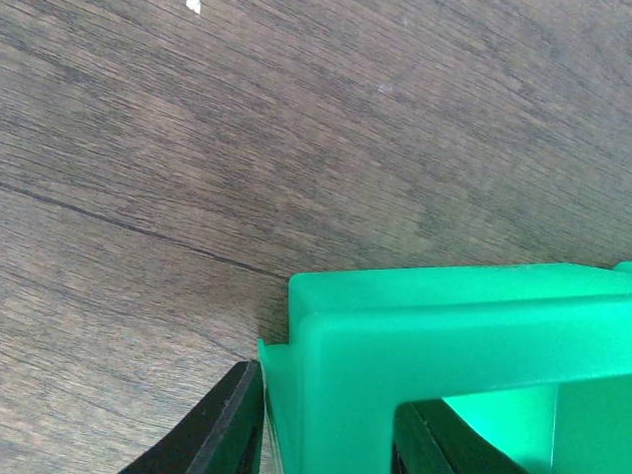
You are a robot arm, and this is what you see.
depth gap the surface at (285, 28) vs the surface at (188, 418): 50 millimeters
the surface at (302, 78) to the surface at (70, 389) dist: 111 millimeters
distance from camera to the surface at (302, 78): 116 millimeters
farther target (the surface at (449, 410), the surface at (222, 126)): The surface at (222, 126)
